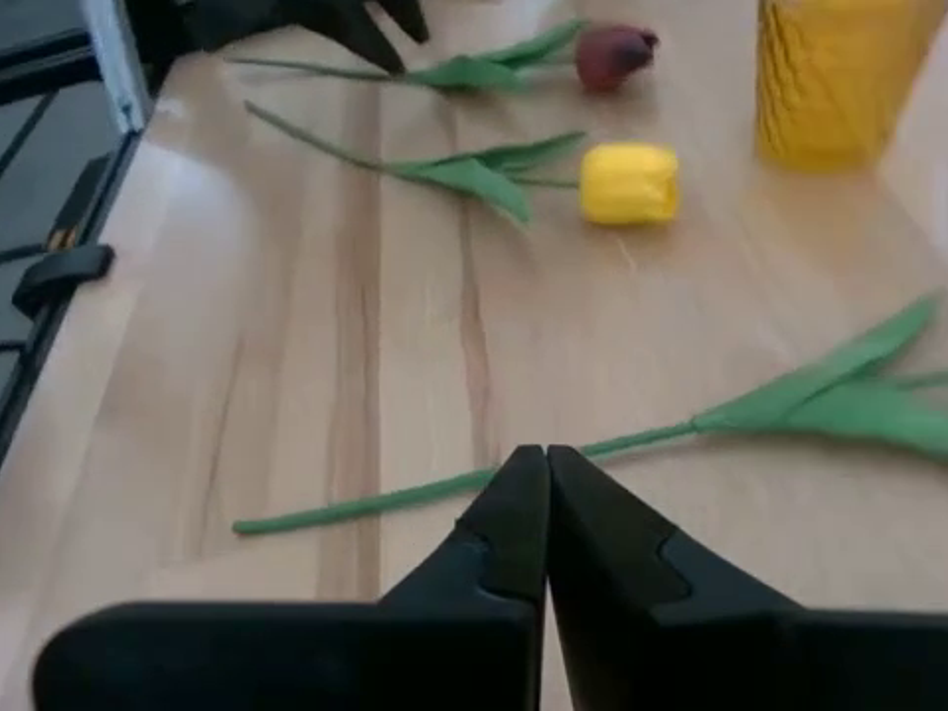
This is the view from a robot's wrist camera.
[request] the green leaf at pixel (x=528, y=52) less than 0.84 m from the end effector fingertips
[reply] yes
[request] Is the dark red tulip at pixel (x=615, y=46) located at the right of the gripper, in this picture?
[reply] yes
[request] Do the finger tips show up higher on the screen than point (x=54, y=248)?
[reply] no
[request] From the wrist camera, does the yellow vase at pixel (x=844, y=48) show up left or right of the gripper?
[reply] right
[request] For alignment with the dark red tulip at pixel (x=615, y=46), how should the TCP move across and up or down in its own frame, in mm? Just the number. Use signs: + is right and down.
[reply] [57, -93]
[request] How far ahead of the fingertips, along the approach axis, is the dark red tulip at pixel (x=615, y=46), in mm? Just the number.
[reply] 285
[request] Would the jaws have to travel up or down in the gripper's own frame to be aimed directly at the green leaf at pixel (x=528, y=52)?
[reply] up
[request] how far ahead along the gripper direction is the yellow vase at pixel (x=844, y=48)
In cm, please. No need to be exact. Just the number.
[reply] 18
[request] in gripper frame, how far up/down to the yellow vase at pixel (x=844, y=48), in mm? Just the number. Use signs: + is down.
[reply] -83
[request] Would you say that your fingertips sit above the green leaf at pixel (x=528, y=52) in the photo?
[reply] no
